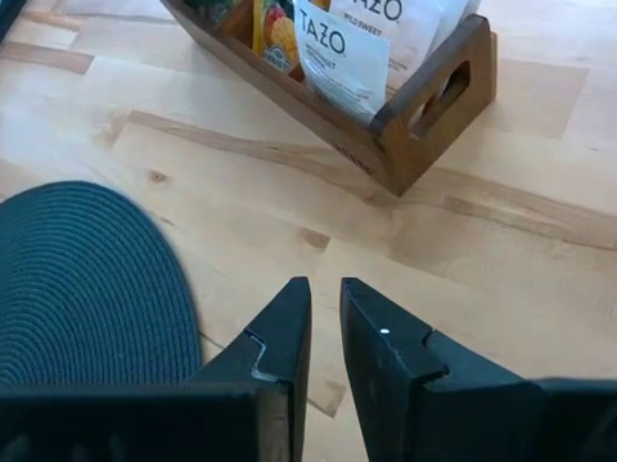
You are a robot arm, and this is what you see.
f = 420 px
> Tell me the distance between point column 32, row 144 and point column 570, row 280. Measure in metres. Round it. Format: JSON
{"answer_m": 0.46}
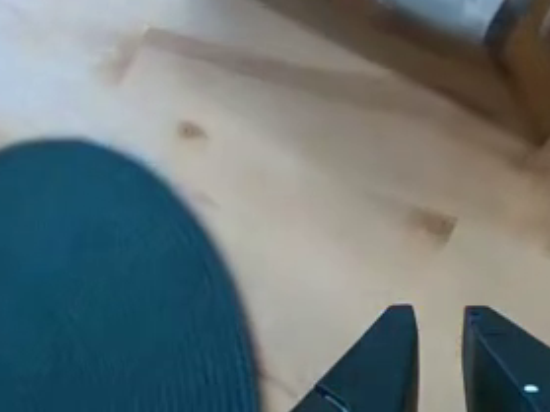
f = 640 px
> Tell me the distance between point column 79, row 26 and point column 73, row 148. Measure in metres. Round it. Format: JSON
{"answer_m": 0.09}
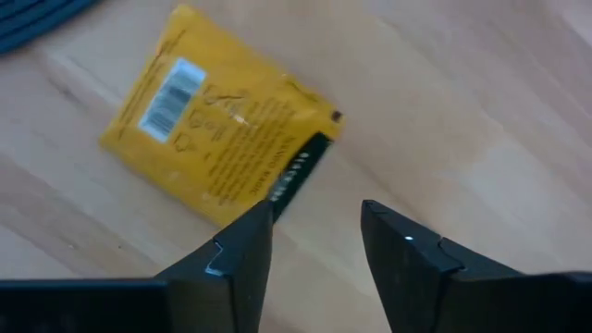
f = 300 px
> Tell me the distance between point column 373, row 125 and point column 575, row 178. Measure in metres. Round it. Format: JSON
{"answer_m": 0.09}
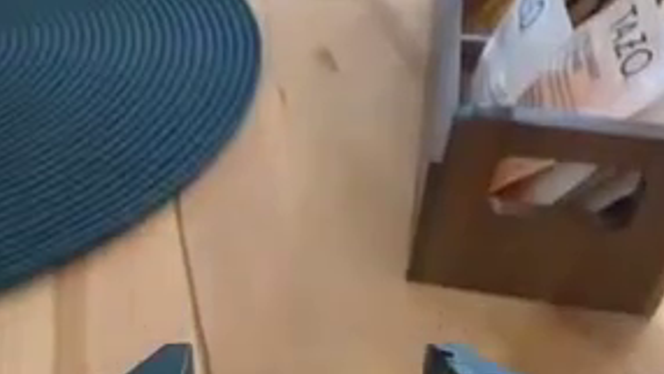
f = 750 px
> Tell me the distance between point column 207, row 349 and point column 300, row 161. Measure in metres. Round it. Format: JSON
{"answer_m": 0.10}
